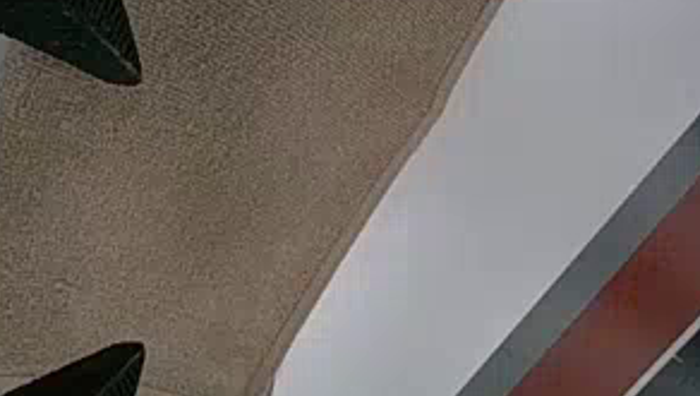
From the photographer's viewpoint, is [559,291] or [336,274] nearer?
[336,274]

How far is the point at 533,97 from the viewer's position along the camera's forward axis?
28.5 cm

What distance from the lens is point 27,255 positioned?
0.218 m

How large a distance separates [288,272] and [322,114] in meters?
0.087

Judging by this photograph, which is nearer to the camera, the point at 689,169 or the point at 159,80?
the point at 159,80

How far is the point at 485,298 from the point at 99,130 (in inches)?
10.03

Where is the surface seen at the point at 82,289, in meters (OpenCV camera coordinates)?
(-0.122, 0.042, 0.236)

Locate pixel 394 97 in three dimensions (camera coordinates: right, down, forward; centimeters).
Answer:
(2.1, -4.8, 25.2)

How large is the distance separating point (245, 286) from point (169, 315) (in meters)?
0.041

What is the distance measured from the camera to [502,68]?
0.268 meters

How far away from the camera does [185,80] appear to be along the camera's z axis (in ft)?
0.706

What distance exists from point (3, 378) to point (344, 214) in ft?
0.578

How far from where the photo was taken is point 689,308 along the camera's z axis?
7.606 feet

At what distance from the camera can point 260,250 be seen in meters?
0.265

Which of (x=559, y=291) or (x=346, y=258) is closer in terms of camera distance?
(x=346, y=258)

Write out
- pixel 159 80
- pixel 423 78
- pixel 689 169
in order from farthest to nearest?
pixel 689 169, pixel 423 78, pixel 159 80

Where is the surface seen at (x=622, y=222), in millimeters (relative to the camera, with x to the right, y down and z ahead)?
(932, 82, 1776)

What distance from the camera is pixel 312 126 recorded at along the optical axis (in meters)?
0.244

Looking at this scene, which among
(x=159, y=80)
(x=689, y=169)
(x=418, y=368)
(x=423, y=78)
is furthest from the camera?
(x=689, y=169)

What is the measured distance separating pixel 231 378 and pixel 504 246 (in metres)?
0.184

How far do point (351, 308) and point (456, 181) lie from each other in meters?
0.095

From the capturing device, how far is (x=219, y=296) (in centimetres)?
26.8

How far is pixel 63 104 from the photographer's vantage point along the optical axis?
199 mm
